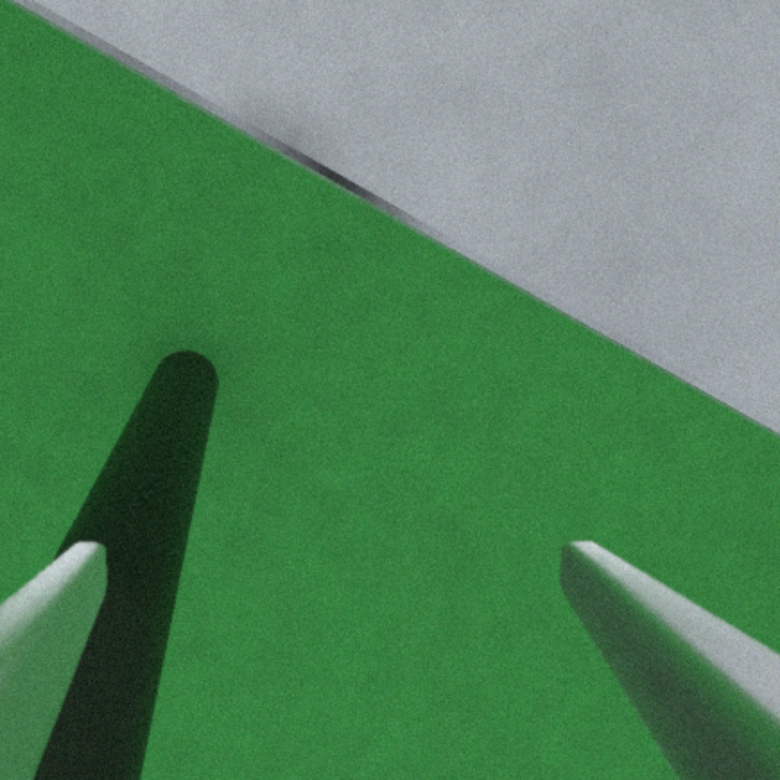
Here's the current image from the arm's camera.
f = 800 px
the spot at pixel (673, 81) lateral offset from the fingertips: Right by 8.3 cm.
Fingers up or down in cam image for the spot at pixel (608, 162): Up.
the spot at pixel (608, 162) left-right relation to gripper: Right.
